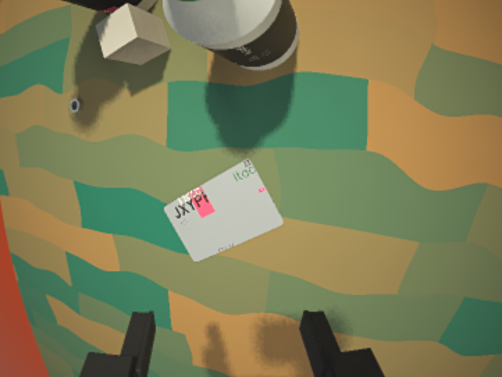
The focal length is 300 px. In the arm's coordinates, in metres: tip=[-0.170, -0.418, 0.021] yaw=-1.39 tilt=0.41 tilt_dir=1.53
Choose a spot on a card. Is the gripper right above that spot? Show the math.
Card: pixel (224, 212)
Where the gripper would land: (275, 237)
Gap right in the picture ≈ -0.040 m
Gap up in the picture ≈ 0.013 m
Picture right, in the arm's axes = (cos(yaw), sin(yaw)) = (cos(-1.39), sin(-1.39)) = (0.180, -0.984)
Picture up, in the arm's axes = (-sin(yaw), cos(yaw)) = (0.984, 0.180)
Move = gap right × picture right + gap up × picture up = -0.040 × (0.180, -0.984) + 0.013 × (0.984, 0.180) = (0.006, 0.042) m
Target = tip + move = (-0.170, -0.418) + (0.006, 0.042) = (-0.164, -0.376) m
Distance to move = √(0.006² + 0.042²) = 0.042 m
Lined up (within 0.02 m)? 0.042 ≥ 0.02, so no
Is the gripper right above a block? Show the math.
Block: pixel (132, 35)
Where the gripper would land: (275, 237)
Gap right in the picture ≈ -0.091 m
Gap up in the picture ≈ 0.142 m
Picture right, in the arm's axes = (cos(yaw), sin(yaw)) = (cos(-1.39), sin(-1.39)) = (0.180, -0.984)
Picture up, in the arm's axes = (-sin(yaw), cos(yaw)) = (0.984, 0.180)
Move = gap right × picture right + gap up × picture up = -0.091 × (0.180, -0.984) + 0.142 × (0.984, 0.180) = (0.123, 0.115) m
Target = tip + move = (-0.170, -0.418) + (0.123, 0.115) = (-0.047, -0.303) m
Distance to move = √(0.123² + 0.115²) = 0.168 m
Lined up (within 0.02 m)? 0.168 ≥ 0.02, so no
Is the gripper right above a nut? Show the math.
Nut: pixel (74, 104)
Where the gripper would land: (275, 237)
Gap right in the picture ≈ -0.194 m
Gap up in the picture ≈ 0.101 m
Picture right, in the arm's axes = (cos(yaw), sin(yaw)) = (cos(-1.39), sin(-1.39)) = (0.180, -0.984)
Picture up, in the arm's axes = (-sin(yaw), cos(yaw)) = (0.984, 0.180)
Move = gap right × picture right + gap up × picture up = -0.194 × (0.180, -0.984) + 0.101 × (0.984, 0.180) = (0.064, 0.209) m
Target = tip + move = (-0.170, -0.418) + (0.064, 0.209) = (-0.106, -0.209) m
Distance to move = √(0.064² + 0.209²) = 0.219 m
Lined up (within 0.02 m)? 0.219 ≥ 0.02, so no
